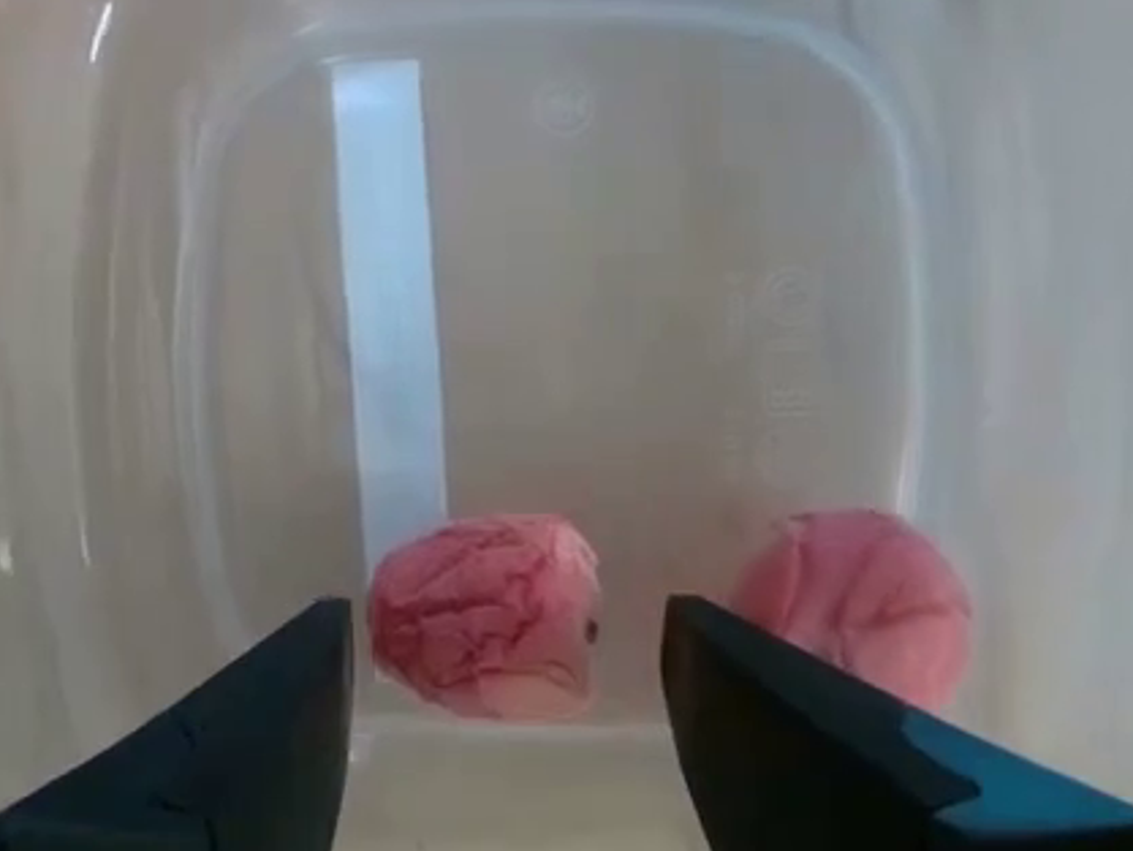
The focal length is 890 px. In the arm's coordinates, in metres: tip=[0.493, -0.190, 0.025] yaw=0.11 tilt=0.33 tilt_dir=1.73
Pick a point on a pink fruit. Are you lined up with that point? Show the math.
Pink fruit: pixel (487, 588)
Spot straight below the gripper: (523, 634)
Error right in the picture ≈ -0.004 m
Error up in the picture ≈ 0.006 m
Picture right, in the arm's axes = (cos(yaw), sin(yaw)) = (cos(0.11), sin(0.11)) = (0.994, 0.110)
Picture up, in the arm's axes = (-sin(yaw), cos(yaw)) = (-0.110, 0.994)
Move = error right · picture right + error up · picture up = -0.004 · (0.994, 0.110) + 0.006 · (-0.110, 0.994) = (-0.005, 0.006) m
New position = tip + move = (0.493, -0.190) + (-0.005, 0.006) = (0.488, -0.184) m
Length of the move = √((-0.005)² + 0.006²) = 0.008 m
Lined up (within 0.02 m)? 0.008 < 0.02, so yes
